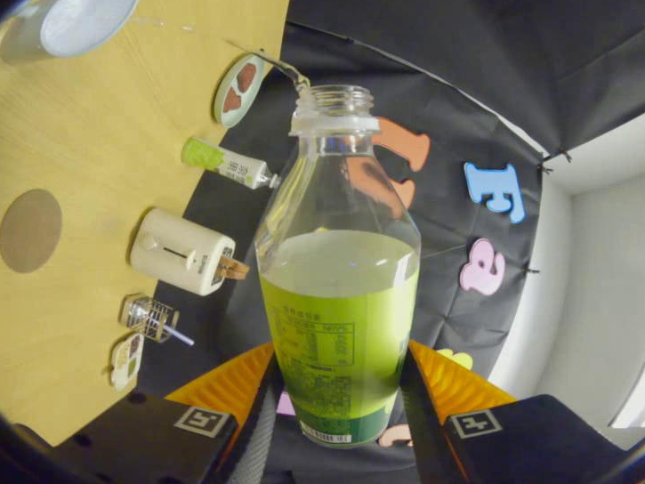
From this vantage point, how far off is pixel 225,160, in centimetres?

around 52.3 centimetres

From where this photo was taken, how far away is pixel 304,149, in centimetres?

around 10.1 centimetres

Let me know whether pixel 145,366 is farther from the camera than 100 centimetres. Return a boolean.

false

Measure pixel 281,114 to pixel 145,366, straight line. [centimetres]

around 99.9 centimetres

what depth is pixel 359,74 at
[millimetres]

around 837 millimetres

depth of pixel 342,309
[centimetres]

around 9.2 centimetres

